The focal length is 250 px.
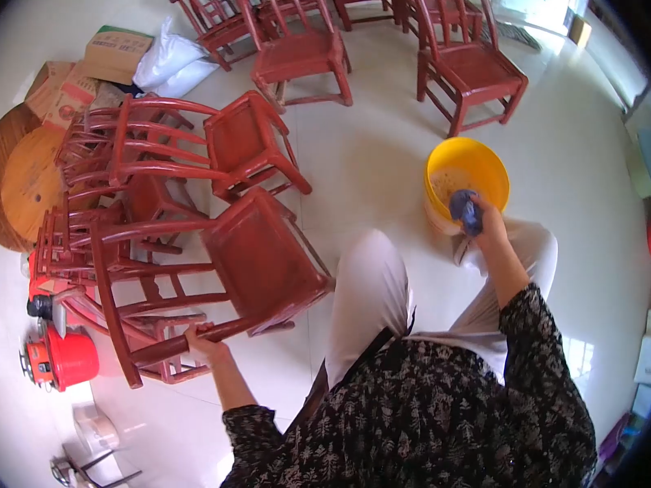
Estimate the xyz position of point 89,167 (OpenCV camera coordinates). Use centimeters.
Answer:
(-178.8, -60.8, 120.6)

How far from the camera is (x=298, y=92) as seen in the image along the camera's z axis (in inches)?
42.83

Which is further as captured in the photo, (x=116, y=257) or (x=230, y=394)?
(x=116, y=257)

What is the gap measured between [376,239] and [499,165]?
49.1 cm

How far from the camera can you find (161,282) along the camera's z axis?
1.622ft

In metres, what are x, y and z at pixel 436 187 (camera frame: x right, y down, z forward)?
(0.381, -0.191, 0.779)

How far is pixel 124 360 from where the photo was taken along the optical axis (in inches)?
12.13

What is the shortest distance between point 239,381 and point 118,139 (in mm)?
721

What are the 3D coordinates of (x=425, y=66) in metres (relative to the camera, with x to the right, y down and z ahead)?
(0.392, -0.660, 0.712)

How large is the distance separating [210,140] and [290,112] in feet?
1.622

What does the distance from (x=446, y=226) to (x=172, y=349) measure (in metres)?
0.840

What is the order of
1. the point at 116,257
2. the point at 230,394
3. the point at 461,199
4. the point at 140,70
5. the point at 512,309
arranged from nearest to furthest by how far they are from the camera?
the point at 512,309 < the point at 230,394 < the point at 461,199 < the point at 116,257 < the point at 140,70

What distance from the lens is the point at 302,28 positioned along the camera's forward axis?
2.516 feet

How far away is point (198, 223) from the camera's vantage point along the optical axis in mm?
726

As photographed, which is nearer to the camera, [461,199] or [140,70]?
[461,199]

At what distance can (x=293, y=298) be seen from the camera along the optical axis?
606 mm

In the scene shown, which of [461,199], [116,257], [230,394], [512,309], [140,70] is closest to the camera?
[512,309]

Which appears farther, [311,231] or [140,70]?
[140,70]

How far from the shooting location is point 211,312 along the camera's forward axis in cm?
108.0

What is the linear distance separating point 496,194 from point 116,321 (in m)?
1.083

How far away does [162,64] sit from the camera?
106.0 centimetres

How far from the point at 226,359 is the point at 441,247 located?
751mm

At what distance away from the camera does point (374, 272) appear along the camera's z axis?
0.458 meters
